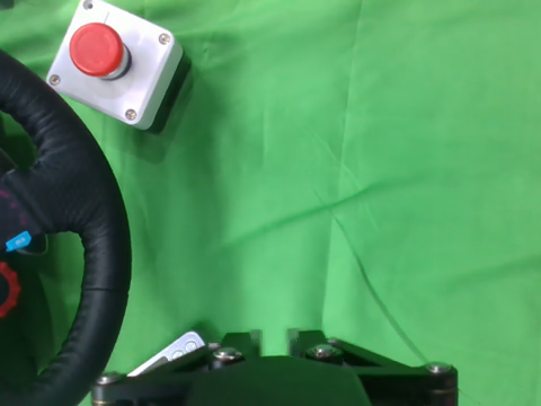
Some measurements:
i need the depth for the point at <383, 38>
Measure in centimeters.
Approximately 41.6 cm
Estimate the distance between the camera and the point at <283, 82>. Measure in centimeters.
Approximately 41.9 cm
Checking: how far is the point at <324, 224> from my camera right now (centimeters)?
Approximately 41.9 cm
